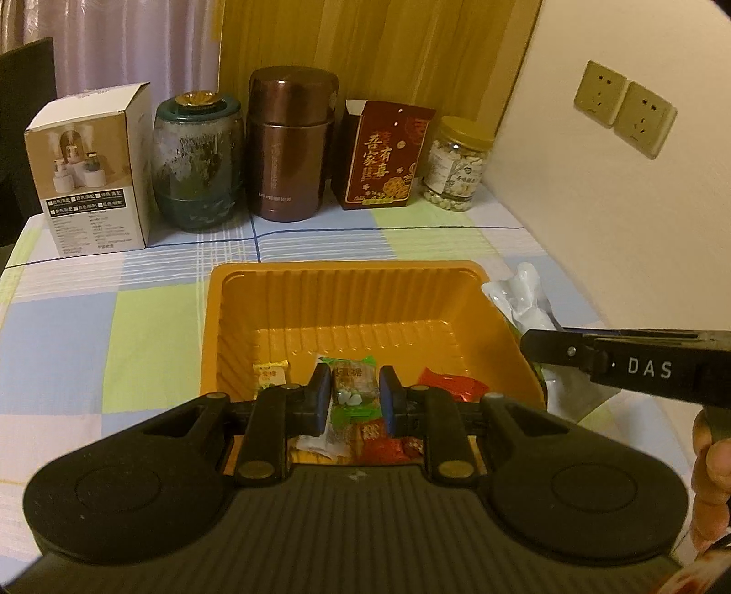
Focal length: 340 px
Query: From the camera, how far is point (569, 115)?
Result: 0.426 m from the camera.
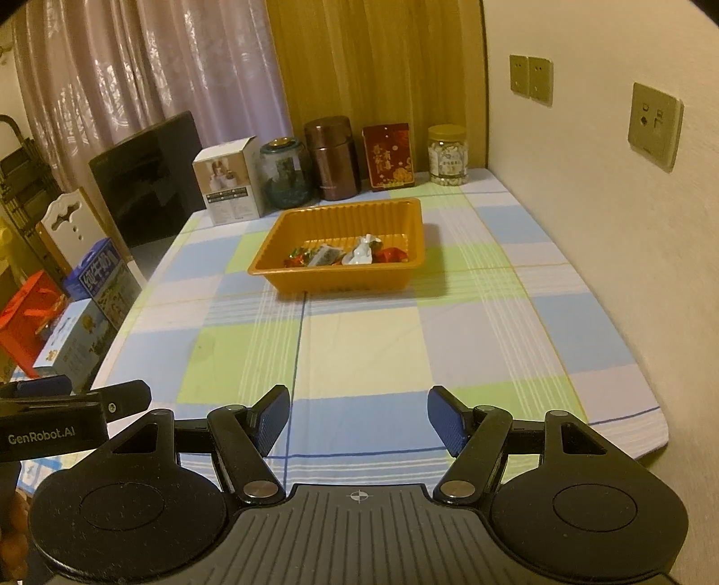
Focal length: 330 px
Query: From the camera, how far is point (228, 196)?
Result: 0.733 m from the camera.
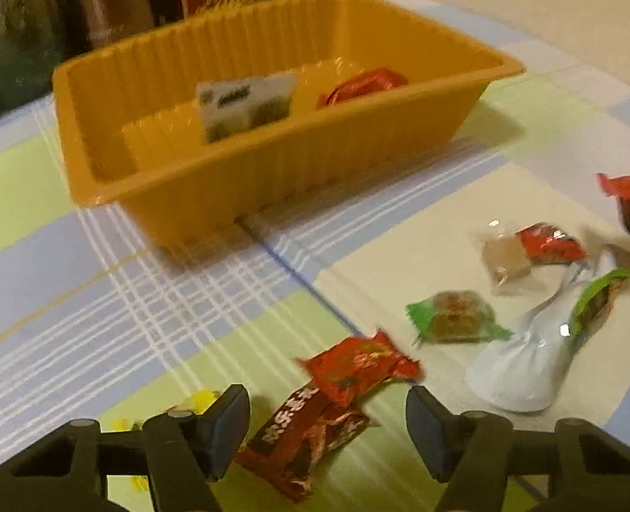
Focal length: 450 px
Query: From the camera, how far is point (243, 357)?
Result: 0.189 m from the camera.
